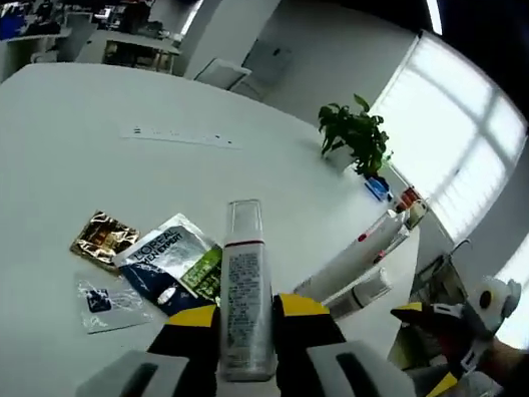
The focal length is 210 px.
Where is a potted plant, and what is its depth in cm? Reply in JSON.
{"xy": [355, 138], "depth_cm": 73.7}
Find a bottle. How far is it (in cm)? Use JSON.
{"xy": [245, 284], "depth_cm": 10.5}
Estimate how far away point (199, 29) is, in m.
1.975
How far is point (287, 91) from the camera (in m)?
2.714
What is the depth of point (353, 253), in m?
0.159
